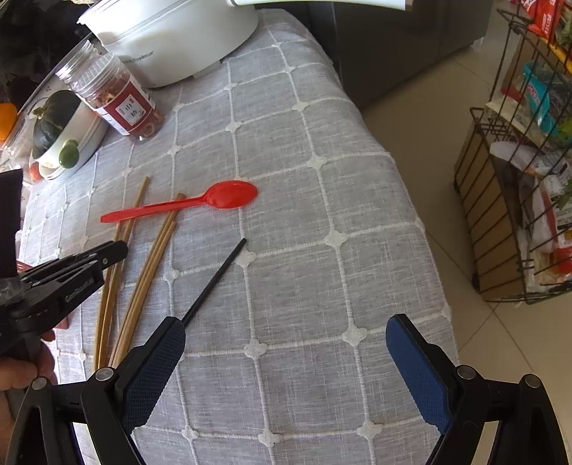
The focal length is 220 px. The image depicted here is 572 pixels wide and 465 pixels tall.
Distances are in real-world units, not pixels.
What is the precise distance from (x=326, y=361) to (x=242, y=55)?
1.213ft

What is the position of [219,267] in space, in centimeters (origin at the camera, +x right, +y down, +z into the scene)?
(-5.5, 2.2, 20.8)

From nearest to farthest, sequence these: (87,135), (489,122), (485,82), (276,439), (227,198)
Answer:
(276,439), (227,198), (87,135), (489,122), (485,82)

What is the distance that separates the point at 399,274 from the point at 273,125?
0.585 ft

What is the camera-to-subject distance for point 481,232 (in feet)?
1.186

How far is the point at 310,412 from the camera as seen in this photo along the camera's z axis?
0.508 ft

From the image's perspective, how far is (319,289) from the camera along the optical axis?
184 mm

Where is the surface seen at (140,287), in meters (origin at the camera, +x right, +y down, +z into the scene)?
(-0.136, 0.044, 0.214)

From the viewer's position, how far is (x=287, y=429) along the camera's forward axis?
154 millimetres

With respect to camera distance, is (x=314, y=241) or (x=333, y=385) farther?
(x=314, y=241)

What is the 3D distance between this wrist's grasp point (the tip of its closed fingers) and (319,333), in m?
0.057

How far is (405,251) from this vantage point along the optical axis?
178 mm

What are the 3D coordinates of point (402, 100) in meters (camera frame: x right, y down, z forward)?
(0.304, -0.371, 0.577)

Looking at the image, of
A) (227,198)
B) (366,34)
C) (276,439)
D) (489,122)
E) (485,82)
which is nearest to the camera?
(276,439)

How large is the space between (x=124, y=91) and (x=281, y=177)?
20.3cm

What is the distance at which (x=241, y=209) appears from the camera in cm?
21.9

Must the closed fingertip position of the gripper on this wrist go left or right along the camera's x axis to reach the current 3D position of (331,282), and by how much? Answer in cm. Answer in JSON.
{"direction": "right", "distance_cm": 3.0}

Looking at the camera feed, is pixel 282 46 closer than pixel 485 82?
Yes

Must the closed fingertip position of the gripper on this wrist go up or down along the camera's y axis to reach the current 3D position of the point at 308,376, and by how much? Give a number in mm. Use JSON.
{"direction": "down", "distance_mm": 58}

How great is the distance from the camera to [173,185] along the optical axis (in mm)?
246

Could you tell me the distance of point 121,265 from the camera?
9.12 inches

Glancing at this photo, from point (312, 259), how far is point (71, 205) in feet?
1.159

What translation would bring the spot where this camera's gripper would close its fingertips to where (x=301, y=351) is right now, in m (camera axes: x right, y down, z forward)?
(0.009, 0.041, 0.043)

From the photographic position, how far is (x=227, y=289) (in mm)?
200

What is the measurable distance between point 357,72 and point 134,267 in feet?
1.693

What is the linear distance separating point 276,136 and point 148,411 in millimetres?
232

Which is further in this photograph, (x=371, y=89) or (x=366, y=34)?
(x=371, y=89)
